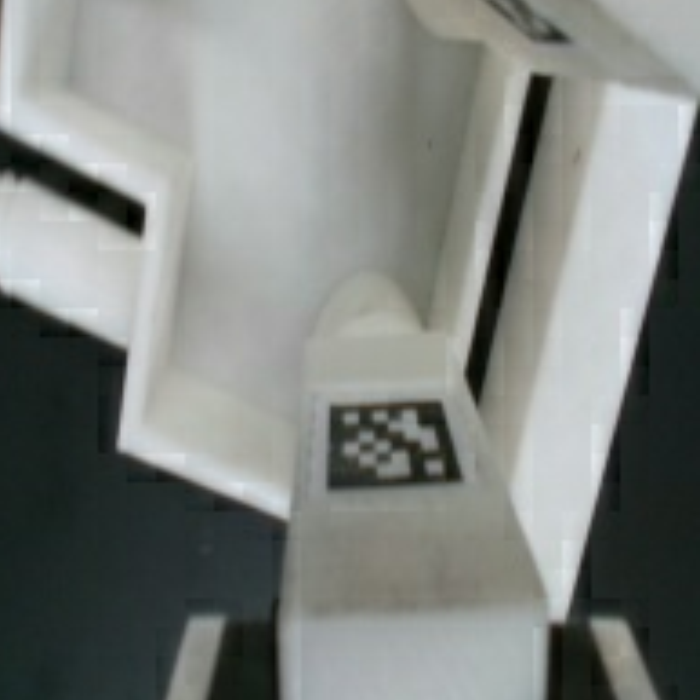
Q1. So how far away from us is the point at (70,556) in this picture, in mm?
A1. 161

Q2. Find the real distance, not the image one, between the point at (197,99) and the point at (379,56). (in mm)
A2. 45

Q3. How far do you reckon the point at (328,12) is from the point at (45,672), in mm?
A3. 130

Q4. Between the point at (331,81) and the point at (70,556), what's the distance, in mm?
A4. 102

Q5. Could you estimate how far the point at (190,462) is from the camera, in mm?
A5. 128

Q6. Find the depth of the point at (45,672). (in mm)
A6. 166

